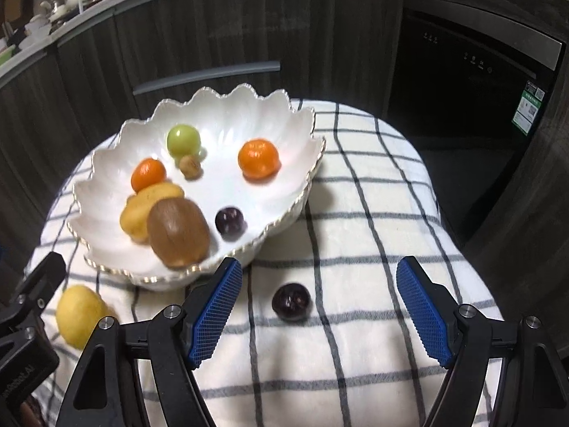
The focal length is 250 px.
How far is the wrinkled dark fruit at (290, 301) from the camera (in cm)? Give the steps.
Real span ≈ 2.8 cm
Opposite edges: (272, 297), (309, 306)
Span in pixels = √((309 - 272)² + (306 - 297)²) = 38 px
Depth = focal length × real span / span in pixels = 250 × 2.8 / 38 = 18.4 cm
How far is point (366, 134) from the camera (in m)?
0.358
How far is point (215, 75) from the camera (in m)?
0.759
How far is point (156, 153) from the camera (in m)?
0.295
